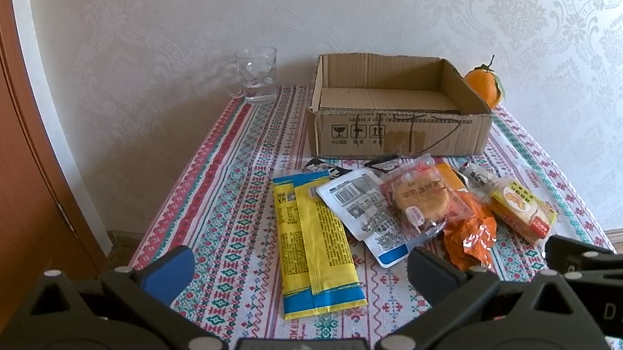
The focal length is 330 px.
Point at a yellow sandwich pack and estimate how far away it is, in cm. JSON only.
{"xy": [318, 272], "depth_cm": 27.8}
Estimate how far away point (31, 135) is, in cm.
62.7
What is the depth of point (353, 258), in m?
0.305
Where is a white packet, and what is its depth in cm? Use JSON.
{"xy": [355, 198], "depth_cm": 34.3}
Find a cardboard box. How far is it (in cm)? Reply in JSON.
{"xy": [443, 119], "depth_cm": 39.1}
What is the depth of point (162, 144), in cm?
77.3
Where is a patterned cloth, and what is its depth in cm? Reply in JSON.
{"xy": [218, 210], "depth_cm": 37.2}
